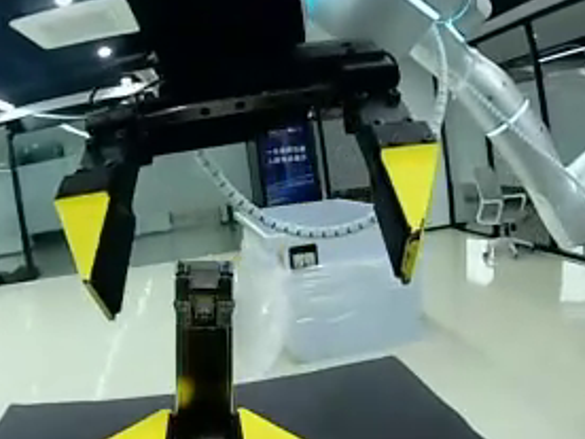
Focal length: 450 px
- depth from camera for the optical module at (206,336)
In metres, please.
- Close to 0.107 metres.
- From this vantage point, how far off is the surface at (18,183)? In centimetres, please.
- 500.5 centimetres.
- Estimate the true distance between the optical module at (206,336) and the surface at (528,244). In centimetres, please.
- Estimated: 530.9 centimetres.
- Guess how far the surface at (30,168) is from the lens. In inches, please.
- About 199.1 inches.
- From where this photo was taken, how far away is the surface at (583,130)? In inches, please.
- 142.5 inches, roughly.
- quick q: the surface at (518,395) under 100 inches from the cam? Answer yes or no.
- yes
